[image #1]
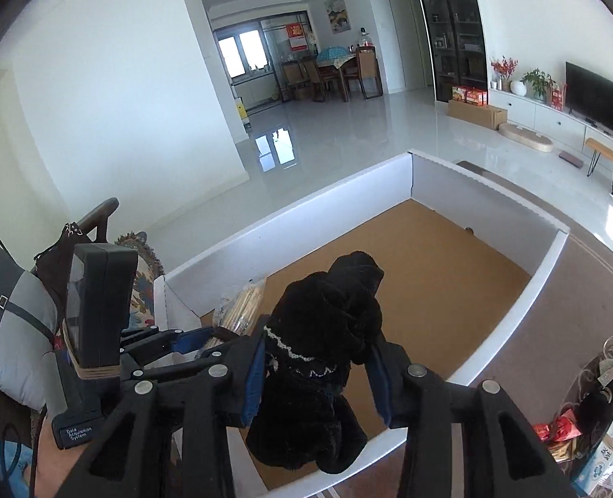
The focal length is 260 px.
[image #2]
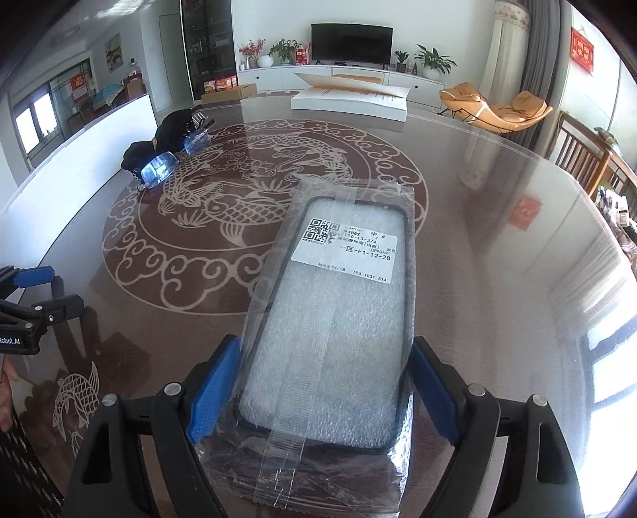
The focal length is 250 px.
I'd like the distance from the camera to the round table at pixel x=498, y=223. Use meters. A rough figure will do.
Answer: 0.2 m
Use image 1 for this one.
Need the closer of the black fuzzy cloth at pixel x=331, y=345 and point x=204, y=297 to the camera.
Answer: the black fuzzy cloth at pixel x=331, y=345
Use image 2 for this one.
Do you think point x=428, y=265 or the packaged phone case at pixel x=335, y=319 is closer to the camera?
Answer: the packaged phone case at pixel x=335, y=319
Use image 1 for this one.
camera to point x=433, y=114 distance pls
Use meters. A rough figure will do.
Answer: 2.5 m
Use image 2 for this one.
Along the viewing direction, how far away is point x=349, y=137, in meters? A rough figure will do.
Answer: 0.3 m
